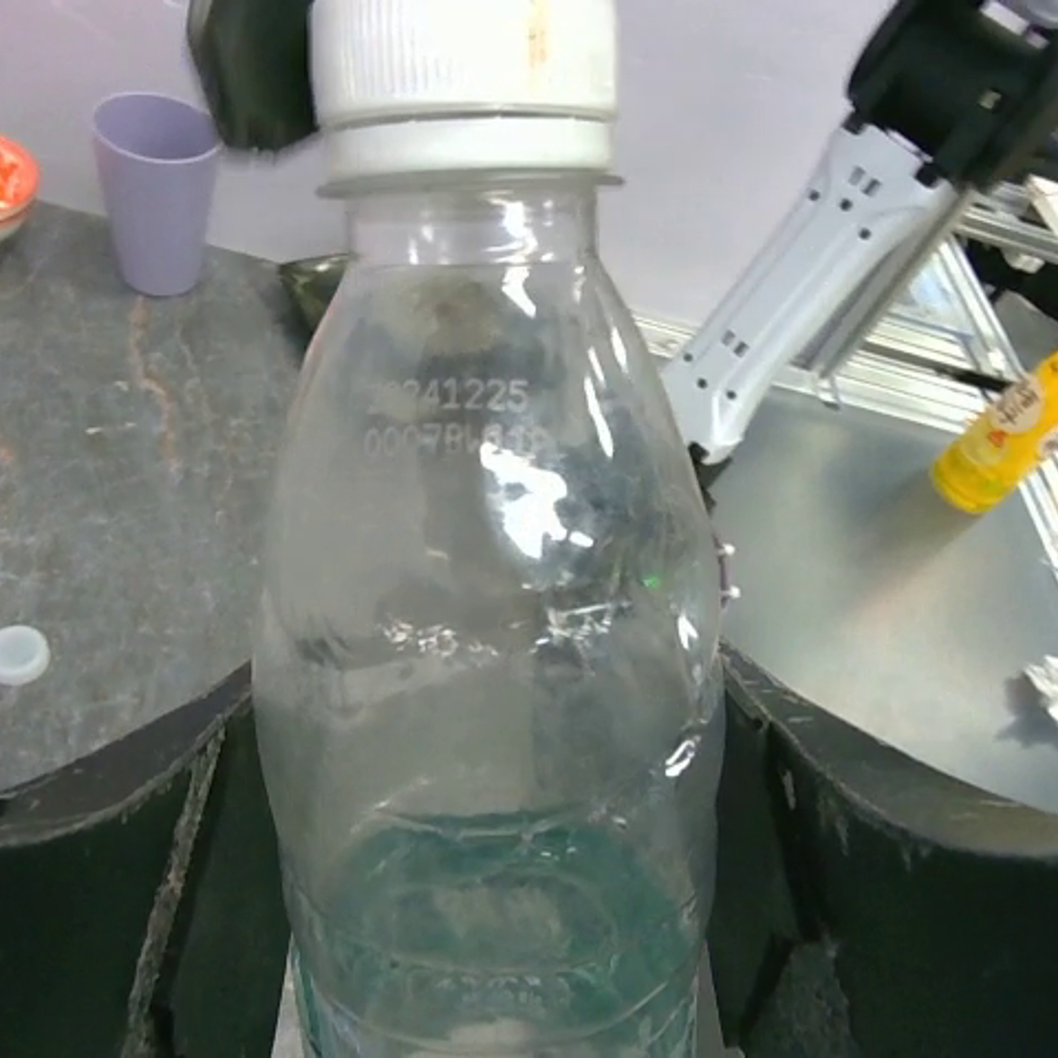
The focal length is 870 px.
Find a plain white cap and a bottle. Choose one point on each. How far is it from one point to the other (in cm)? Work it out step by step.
Plain white cap: at (426, 87), depth: about 7.8 cm
Bottle: at (490, 695), depth: about 8.4 cm
Gap across the image: about 5.7 cm
Depth gap = 8.4 - 7.8 = 0.6 cm
Total distance = sqrt(gap across the image^2 + depth gap^2) = sqrt(5.7^2 + 0.6^2) = 5.7 cm
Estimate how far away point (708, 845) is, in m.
0.11
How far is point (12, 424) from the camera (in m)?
0.57
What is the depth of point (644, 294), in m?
0.84
